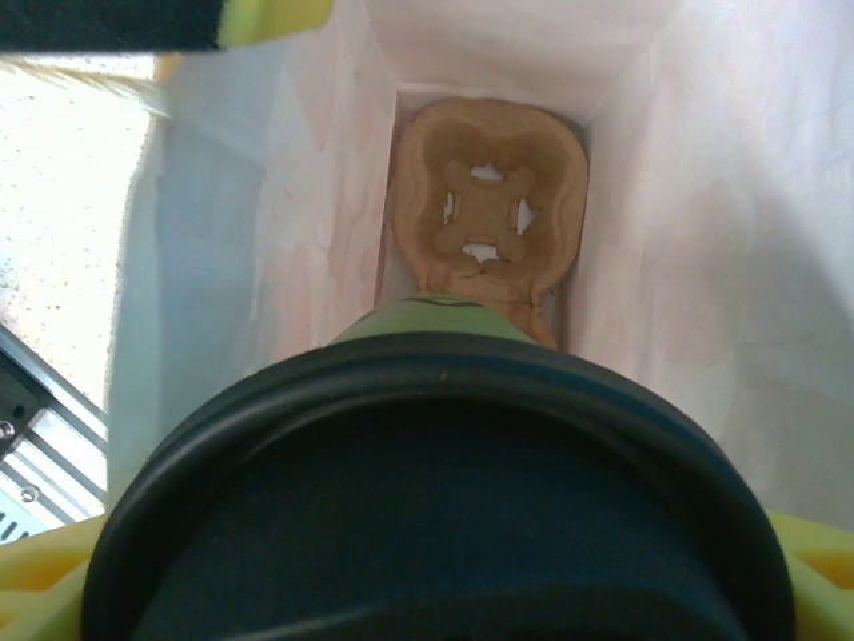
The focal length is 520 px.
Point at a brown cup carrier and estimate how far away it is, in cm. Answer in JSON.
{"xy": [458, 134], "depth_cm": 28.4}
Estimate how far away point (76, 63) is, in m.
0.336
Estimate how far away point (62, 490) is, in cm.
36.8
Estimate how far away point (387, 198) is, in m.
0.292
